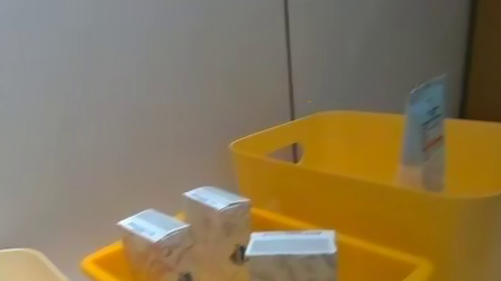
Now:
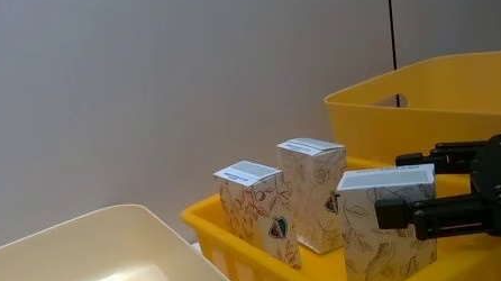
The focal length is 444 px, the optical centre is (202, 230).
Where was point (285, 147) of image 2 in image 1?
[192, 197]
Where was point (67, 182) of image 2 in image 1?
out of view
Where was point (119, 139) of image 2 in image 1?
[13, 178]
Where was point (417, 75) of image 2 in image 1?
[312, 127]
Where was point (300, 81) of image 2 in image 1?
[206, 126]
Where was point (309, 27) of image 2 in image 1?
[216, 74]
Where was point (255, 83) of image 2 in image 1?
[161, 125]
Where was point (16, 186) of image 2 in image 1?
out of view
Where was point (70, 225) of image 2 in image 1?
out of view
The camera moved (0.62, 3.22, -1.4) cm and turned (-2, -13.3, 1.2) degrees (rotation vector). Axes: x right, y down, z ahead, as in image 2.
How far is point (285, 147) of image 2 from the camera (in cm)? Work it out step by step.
Same point in image 1: (192, 197)
Lens distortion: small
Without the rotation = (192, 197) rotated by (2, 13.3, -1.2) degrees = (296, 180)
Shift in y = 180 - 147 = 33 px
Pixels from centre = 180 - 230 = -50 px
Depth = (focal length · move down - pixels from centre · move ahead) / shift = (444 · 3.22 - (-50) · (-1.4)) / 33 = (1429.68 - 70) / 33 = 1359.68 / 33 = 41.2 cm
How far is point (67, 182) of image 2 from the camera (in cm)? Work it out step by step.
Same point in image 1: out of view, so can't triangulate
Estimated depth ≈ 45.8 cm
